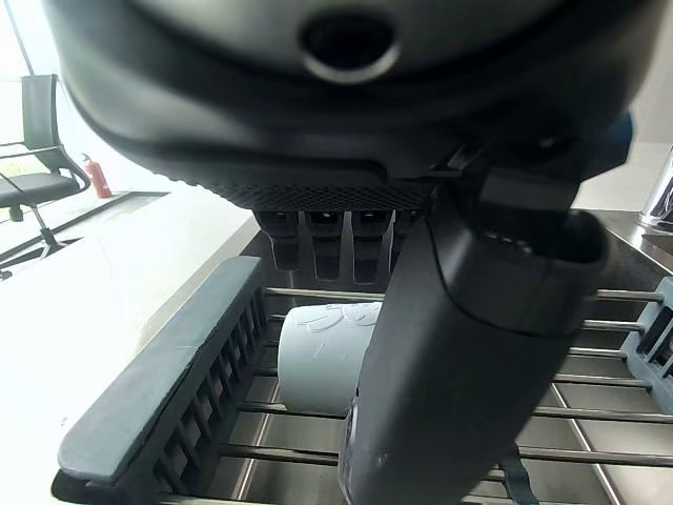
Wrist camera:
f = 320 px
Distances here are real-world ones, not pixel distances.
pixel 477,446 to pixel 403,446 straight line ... 0.016 m
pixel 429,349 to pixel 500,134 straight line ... 0.039 m
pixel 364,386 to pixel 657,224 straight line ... 0.409 m
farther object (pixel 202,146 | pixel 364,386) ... pixel 364,386
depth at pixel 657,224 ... 0.331 m
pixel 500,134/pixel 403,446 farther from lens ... pixel 403,446
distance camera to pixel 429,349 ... 0.061 m
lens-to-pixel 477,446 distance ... 0.067 m
